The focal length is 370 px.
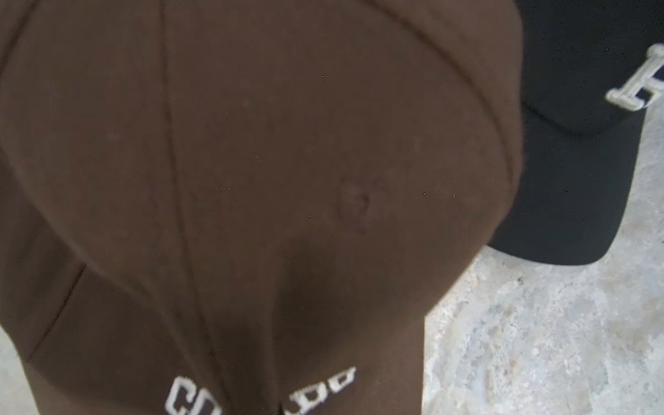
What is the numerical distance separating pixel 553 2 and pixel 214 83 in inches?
9.74

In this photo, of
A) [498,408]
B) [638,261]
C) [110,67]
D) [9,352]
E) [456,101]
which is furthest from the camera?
[638,261]

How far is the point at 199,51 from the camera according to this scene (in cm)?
5.7

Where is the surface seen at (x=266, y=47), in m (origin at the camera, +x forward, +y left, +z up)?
(0.061, 0.011, 0.025)

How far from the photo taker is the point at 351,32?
2.59 inches

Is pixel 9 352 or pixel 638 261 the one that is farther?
pixel 638 261

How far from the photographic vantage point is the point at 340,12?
0.212 feet

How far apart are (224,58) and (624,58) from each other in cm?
25.6

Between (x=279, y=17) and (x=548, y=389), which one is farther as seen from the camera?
(x=548, y=389)

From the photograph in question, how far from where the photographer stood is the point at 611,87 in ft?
0.805

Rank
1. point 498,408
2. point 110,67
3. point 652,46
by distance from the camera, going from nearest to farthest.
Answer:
point 110,67
point 652,46
point 498,408

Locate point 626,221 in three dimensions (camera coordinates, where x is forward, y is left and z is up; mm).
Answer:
(330, -215, -9)

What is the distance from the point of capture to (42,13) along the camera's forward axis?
0.184 feet

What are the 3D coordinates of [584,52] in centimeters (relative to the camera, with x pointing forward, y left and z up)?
(24.3, -13.9, 8.3)

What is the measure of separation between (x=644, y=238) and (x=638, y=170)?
49mm

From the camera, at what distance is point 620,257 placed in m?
0.324

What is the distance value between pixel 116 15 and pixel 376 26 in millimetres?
44

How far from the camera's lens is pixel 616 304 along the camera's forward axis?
31.8 cm

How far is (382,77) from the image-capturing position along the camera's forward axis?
0.069 m

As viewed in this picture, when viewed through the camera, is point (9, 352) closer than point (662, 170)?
Yes

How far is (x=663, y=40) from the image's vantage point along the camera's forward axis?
0.758 ft

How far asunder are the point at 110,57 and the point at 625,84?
0.272 metres
